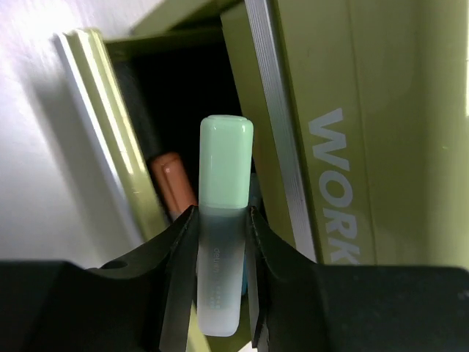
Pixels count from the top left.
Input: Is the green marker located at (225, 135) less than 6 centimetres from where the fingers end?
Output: yes
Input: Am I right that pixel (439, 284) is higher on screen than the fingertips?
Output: no
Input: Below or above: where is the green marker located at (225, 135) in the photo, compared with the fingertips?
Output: above
